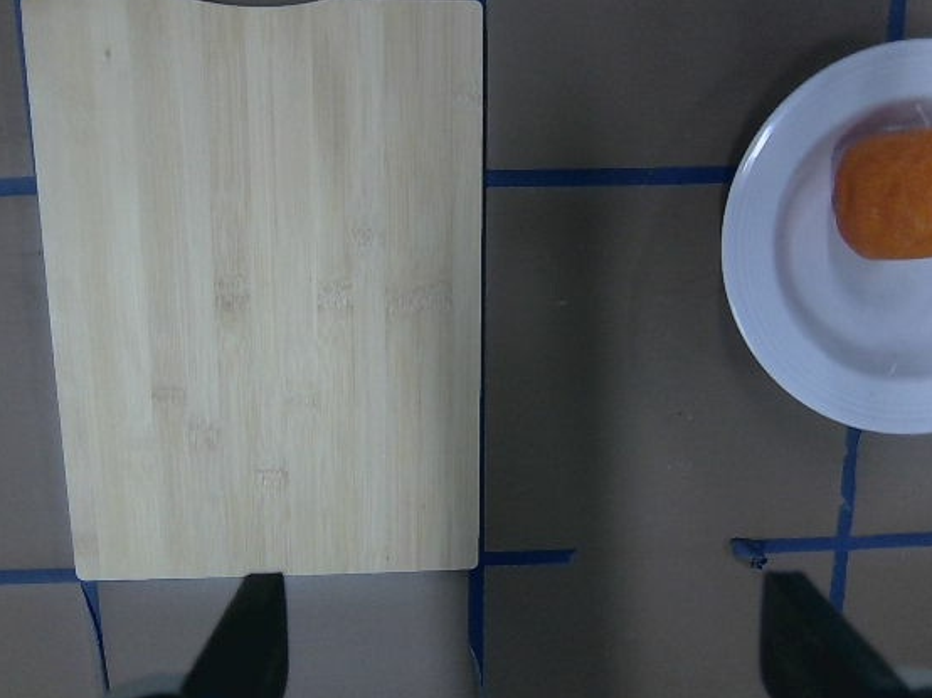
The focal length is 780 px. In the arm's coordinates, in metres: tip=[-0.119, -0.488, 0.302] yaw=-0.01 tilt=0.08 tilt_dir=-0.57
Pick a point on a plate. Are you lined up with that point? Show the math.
Plate: at (880, 343)
Going straight down, the gripper lands at: (446, 332)
Offset right in the image ≈ 0.265 m
Offset up in the image ≈ -0.016 m
Image right, in the arm's axes = (cos(yaw), sin(yaw)) = (cos(-0.01), sin(-0.01)) = (1.000, -0.010)
Image up, in the arm's axes = (-sin(yaw), cos(yaw)) = (0.010, 1.000)
Move = offset right × image right + offset up × image up = 0.265 × (1.000, -0.010) + (-0.016) × (0.010, 1.000) = (0.265, -0.019) m
New position = tip + move = (-0.119, -0.488) + (0.265, -0.019) = (0.146, -0.507) m
Length of the move = √(0.265² + (-0.019)²) = 0.266 m
Lined up (within 0.02 m)? 0.266 ≥ 0.02, so no
